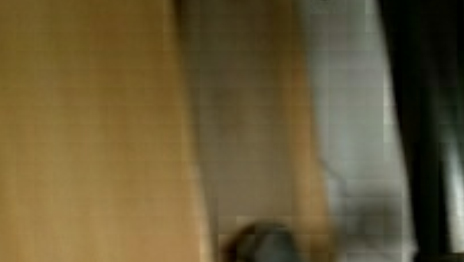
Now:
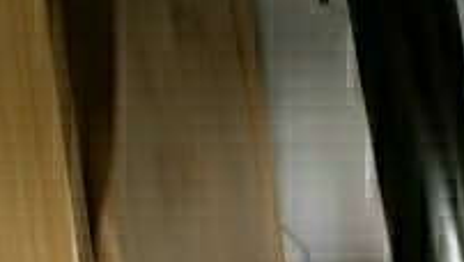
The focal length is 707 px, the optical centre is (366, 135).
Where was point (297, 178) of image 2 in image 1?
[331, 115]
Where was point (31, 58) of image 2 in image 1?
[150, 6]
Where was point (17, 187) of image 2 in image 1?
[145, 108]
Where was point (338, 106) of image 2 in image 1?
[362, 52]
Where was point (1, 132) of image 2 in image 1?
[130, 65]
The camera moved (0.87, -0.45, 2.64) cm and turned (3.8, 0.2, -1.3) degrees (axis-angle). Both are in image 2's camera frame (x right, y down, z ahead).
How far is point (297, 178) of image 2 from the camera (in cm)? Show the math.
Match in image 1: (331, 115)
Lens distortion: small
With the camera's turn undone = (331, 115) rotated by (-3.8, -0.2, 1.3) degrees = (328, 161)
Parallax in x = 328 − 297 = 31 px
Pixels from centre = 328 − 366 = -38 px
Depth = (focal length × move right − pixels from centre × move ahead) ÷ parallax = (707 × 0.87 − (-38) × 2.64) ÷ 31 = (615.09 − (-100.32)) ÷ 31 = 715.41 ÷ 31 = 23.1 cm
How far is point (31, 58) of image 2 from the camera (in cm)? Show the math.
Match in image 1: (150, 6)
Lens distortion: small
With the camera's turn undone = (150, 6) rotated by (-3.8, -0.2, 1.3) degrees = (152, 49)
Parallax in x = 152 − 31 = 121 px
Pixels from centre = 152 − 366 = -214 px
Depth = (focal length × move right − pixels from centre × move ahead) ÷ parallax = (707 × 0.87 − (-214) × 2.64) ÷ 121 = (615.09 − (-564.96)) ÷ 121 = 1180.05 ÷ 121 = 9.8 cm
